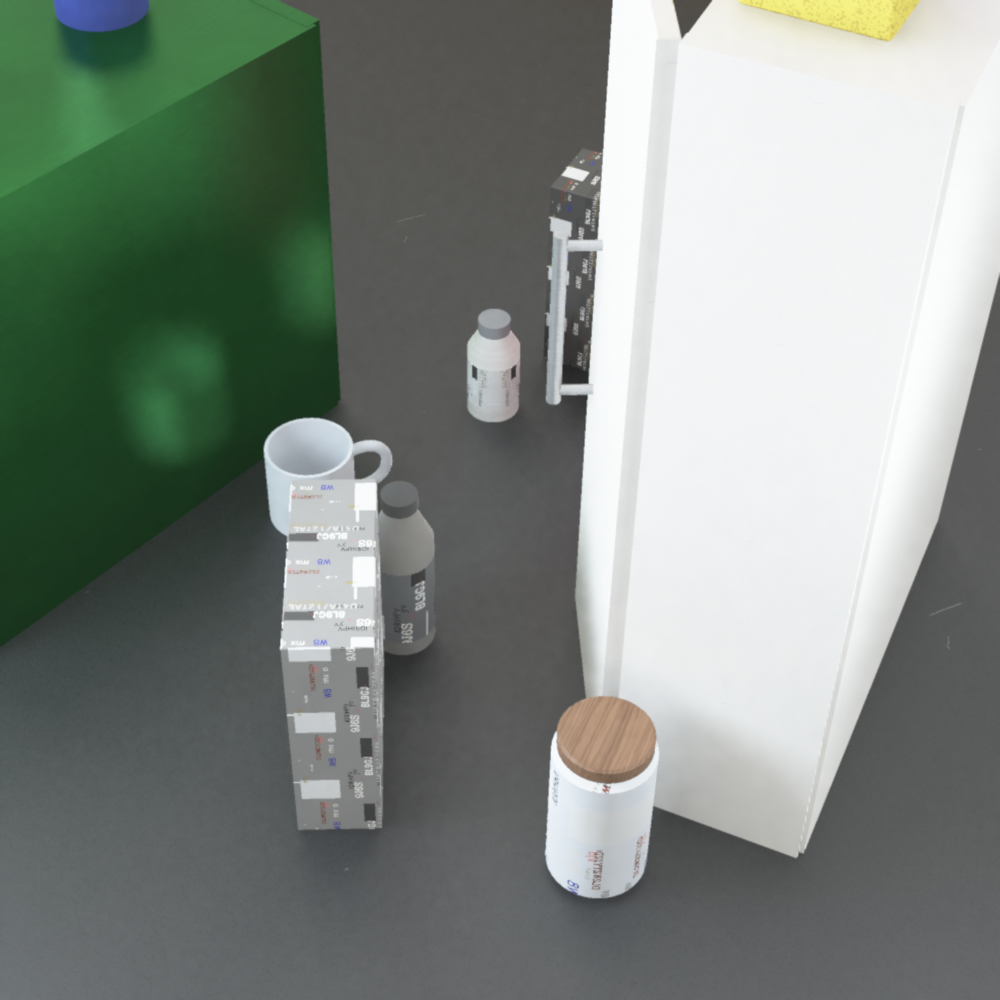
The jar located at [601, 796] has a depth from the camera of 4 ft.
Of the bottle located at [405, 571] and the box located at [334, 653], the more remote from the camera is the bottle.
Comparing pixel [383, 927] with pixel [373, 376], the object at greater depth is pixel [373, 376].
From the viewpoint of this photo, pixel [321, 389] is 6 ft away.
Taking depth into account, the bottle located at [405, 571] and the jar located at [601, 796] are 1 ft apart.
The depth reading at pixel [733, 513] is 4 ft.
